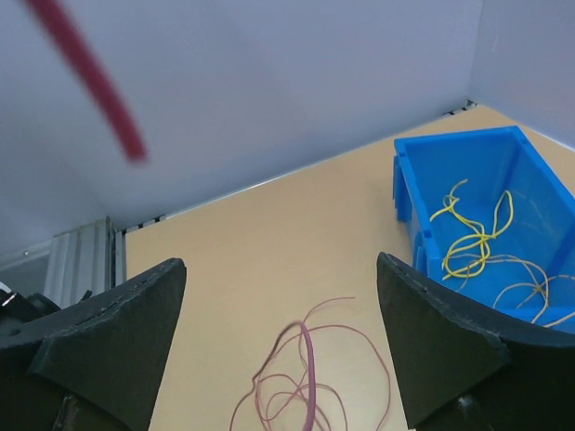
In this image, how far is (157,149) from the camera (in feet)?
1.935

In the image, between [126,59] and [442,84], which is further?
[442,84]

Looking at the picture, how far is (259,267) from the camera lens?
49.9cm

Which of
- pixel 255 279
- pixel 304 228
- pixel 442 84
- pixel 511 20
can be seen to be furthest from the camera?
pixel 442 84

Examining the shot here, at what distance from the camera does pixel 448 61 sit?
2.221 feet

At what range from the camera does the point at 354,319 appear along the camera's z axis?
0.416 m

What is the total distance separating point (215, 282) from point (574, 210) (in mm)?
409

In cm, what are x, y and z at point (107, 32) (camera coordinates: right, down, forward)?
(-23.5, -23.8, 47.7)

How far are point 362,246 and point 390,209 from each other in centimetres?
8.3

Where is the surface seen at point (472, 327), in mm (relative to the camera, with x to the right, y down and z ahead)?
(38, 23, 75)

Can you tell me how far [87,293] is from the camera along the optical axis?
505 millimetres

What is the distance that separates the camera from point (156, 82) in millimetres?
532

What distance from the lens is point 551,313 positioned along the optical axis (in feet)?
1.052

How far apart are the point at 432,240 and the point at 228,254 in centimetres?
29.0

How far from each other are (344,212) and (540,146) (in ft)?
1.126

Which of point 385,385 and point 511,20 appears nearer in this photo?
point 385,385

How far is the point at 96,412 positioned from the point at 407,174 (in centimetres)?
38.3

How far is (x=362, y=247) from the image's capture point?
0.491 m

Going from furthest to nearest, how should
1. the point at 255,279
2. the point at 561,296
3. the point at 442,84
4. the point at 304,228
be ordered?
the point at 442,84 → the point at 304,228 → the point at 255,279 → the point at 561,296

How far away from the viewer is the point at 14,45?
454 millimetres

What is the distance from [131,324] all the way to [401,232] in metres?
0.445

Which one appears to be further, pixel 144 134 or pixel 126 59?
pixel 144 134

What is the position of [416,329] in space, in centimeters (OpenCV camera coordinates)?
(3.5, 3.1, 10.0)
